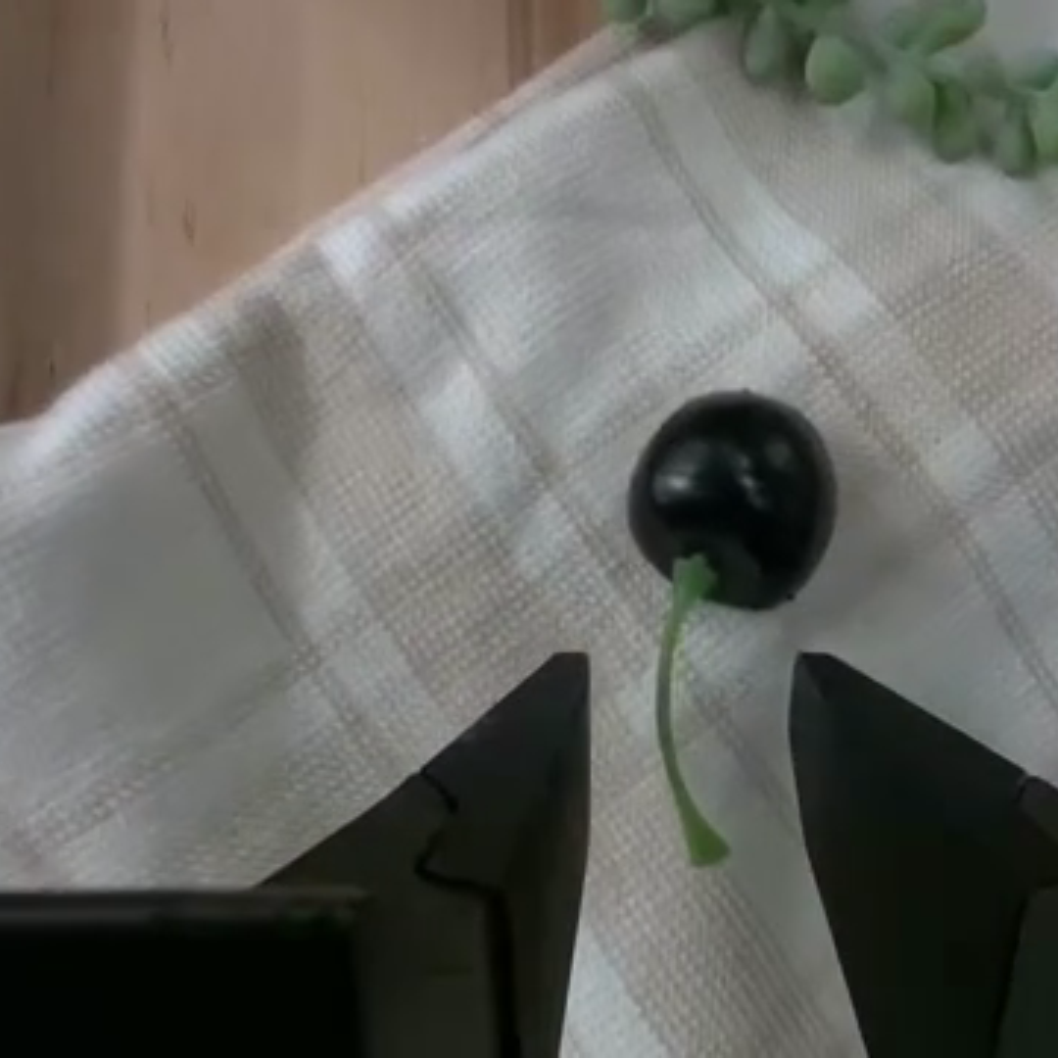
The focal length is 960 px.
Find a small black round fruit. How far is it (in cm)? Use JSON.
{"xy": [736, 474], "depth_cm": 10.6}
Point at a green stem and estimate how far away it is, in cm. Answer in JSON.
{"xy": [695, 577], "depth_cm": 10.8}
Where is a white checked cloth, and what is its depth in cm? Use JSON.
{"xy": [127, 621], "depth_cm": 11.2}
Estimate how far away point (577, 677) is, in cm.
9.8
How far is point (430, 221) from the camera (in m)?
0.13
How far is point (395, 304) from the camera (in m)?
0.13
